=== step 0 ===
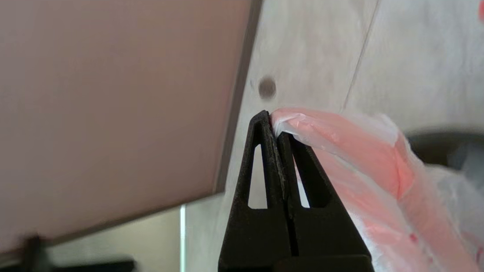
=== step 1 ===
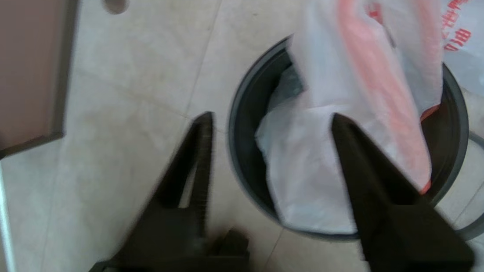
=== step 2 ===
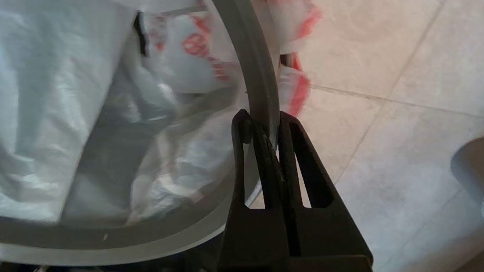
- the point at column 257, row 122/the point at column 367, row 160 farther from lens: point at column 367, row 160
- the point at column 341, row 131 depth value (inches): 19.8
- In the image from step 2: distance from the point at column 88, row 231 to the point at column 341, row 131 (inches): 16.5
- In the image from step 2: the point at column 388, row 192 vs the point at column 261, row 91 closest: point at column 261, row 91
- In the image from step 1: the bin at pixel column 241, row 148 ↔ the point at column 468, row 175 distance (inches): 18.3
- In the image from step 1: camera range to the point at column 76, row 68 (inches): 26.6
